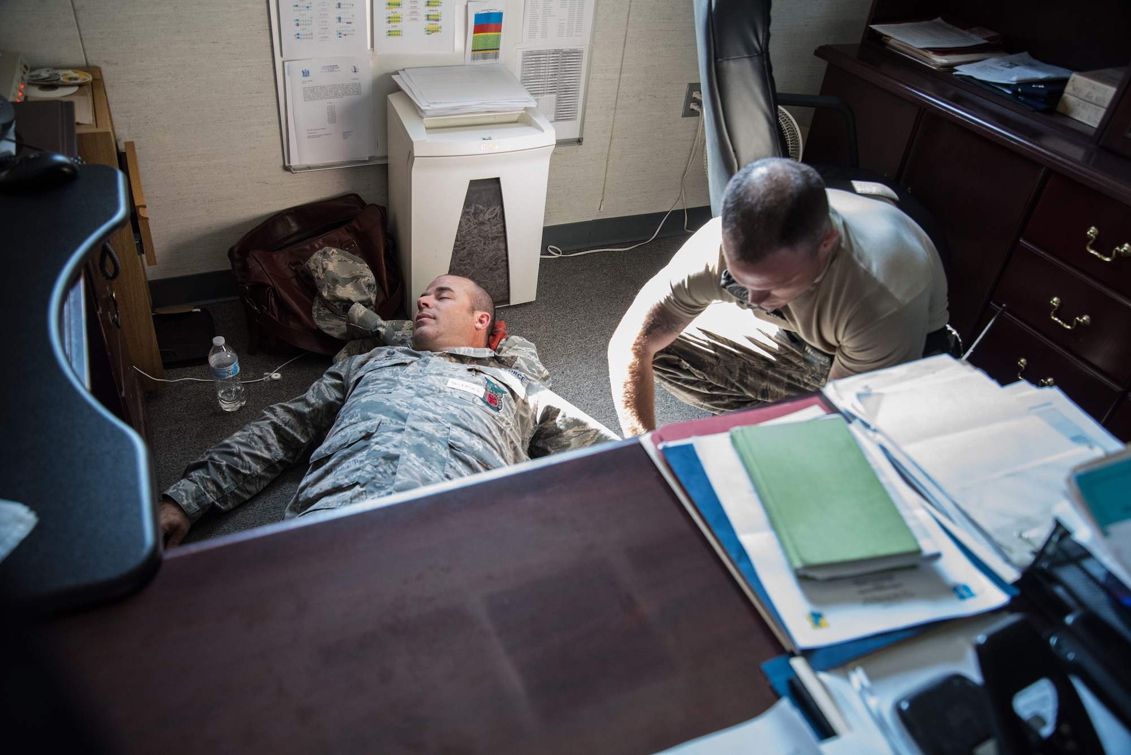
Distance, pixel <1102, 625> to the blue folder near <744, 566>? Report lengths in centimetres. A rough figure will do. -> distance from pixel <1102, 625> to the blue folder near <744, 566> is roughly 31 cm
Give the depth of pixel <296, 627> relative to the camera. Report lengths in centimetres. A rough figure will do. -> From the lens, pixel <296, 627> is about 87 cm away.
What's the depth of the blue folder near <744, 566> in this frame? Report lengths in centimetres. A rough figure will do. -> In camera coordinates, the blue folder near <744, 566> has a depth of 93 cm.
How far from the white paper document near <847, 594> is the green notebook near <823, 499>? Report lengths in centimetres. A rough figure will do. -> A straight line from the green notebook near <823, 499> to the white paper document near <847, 594> would be 9 cm long.
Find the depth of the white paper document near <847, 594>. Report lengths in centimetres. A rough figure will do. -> The z-distance from the camera to the white paper document near <847, 594> is 90 cm.
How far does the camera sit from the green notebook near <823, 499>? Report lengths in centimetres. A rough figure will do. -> The green notebook near <823, 499> appears at a camera distance of 95 cm.
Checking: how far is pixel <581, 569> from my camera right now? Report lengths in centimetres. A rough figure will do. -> Pixel <581, 569> lies at roughly 93 cm from the camera.
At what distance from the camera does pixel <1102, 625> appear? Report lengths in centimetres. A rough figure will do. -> The photo places pixel <1102, 625> at a depth of 87 cm.
